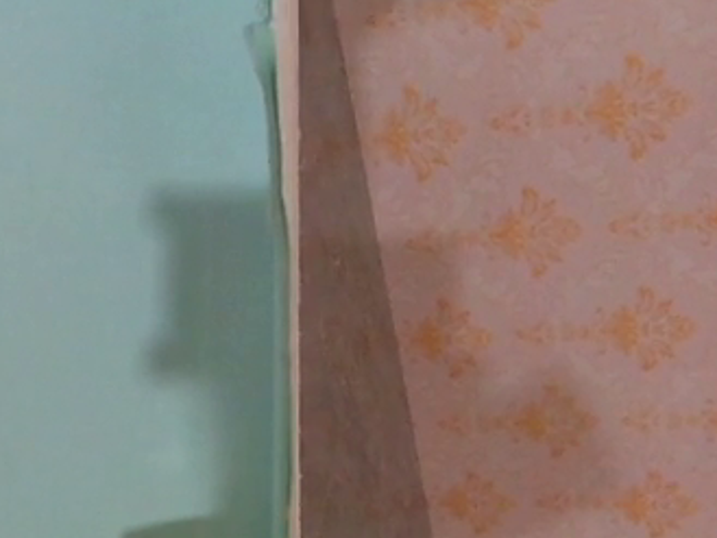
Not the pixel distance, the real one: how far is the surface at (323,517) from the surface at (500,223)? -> about 21.6 cm
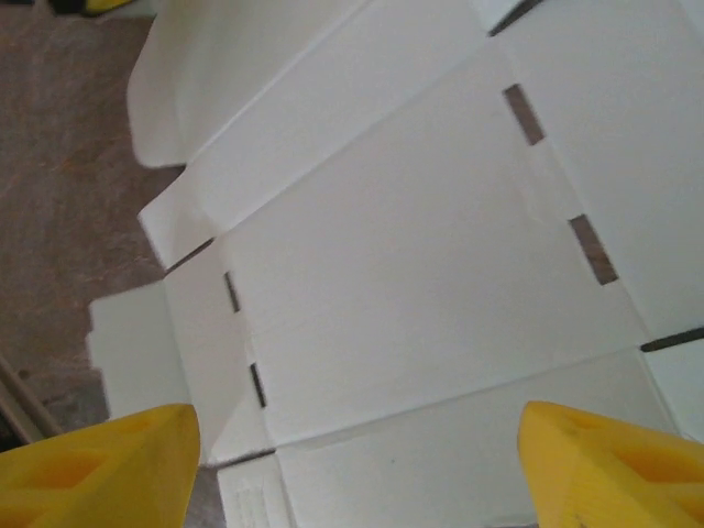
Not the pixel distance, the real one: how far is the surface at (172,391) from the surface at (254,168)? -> about 12.9 cm
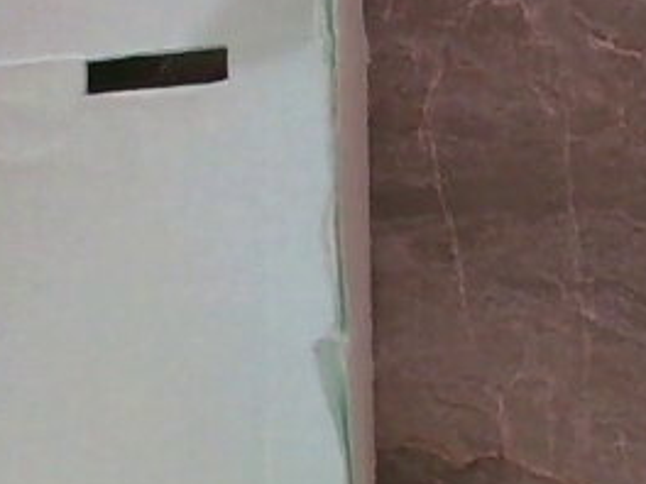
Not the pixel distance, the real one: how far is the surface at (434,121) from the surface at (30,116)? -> about 5.7 cm
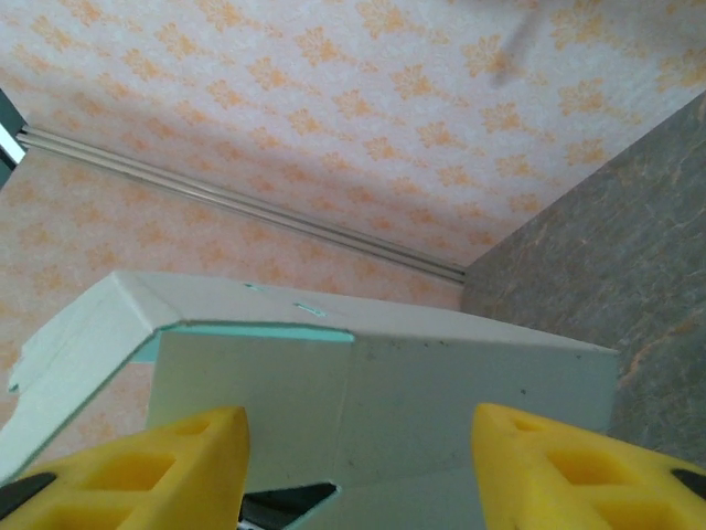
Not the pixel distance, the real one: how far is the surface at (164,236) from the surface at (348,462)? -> about 83.0 cm
